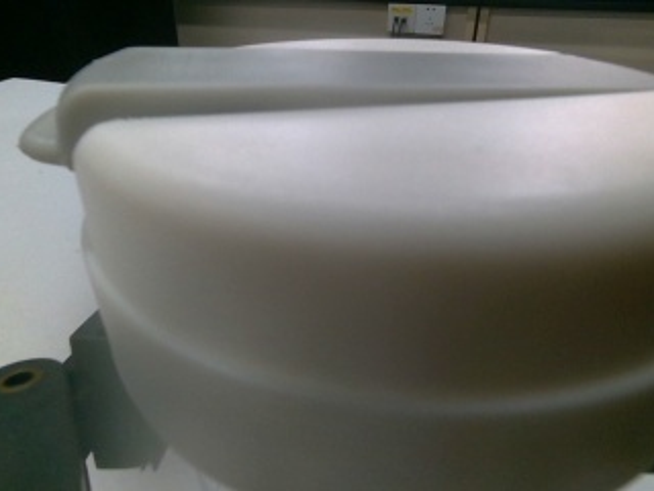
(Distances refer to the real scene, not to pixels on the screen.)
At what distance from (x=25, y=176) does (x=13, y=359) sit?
204 mm

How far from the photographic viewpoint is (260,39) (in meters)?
1.501

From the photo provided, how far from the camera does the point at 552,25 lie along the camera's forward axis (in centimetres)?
123.0

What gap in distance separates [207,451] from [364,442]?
25 millimetres

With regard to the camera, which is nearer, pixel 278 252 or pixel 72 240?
pixel 278 252

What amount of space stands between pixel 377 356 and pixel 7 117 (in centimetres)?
54.5

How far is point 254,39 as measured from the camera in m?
1.506

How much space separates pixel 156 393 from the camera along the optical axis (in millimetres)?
65

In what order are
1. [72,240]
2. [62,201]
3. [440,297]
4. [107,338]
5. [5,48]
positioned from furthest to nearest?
[5,48] → [62,201] → [72,240] → [107,338] → [440,297]

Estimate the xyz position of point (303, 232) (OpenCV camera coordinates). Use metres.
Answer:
(-0.003, -0.001, 0.048)

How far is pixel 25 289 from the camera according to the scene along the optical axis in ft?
0.715

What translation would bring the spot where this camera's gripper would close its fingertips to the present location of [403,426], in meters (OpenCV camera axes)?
(0.001, 0.015, -0.059)

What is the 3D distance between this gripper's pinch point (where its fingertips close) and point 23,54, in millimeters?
1183

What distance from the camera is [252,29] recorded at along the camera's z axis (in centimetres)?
148.9

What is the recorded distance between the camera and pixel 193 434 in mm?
64

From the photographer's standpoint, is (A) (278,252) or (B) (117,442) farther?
(B) (117,442)

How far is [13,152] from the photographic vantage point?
1.215 ft

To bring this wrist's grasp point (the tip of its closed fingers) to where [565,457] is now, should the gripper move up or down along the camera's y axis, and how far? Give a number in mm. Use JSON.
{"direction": "down", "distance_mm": 22}

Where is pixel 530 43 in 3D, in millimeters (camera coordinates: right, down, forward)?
(588, -583, 1278)

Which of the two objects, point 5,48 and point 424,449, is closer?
point 424,449

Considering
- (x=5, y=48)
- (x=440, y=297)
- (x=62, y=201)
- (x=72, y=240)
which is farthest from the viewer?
(x=5, y=48)

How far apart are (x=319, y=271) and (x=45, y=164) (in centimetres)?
37.7

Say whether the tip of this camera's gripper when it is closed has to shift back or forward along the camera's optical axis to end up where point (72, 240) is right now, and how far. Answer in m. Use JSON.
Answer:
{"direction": "forward", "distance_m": 0.142}

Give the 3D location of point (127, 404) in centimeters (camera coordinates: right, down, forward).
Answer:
(-3.2, 2.5, 7.1)

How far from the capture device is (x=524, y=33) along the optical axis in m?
1.268

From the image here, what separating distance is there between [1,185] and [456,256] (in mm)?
370
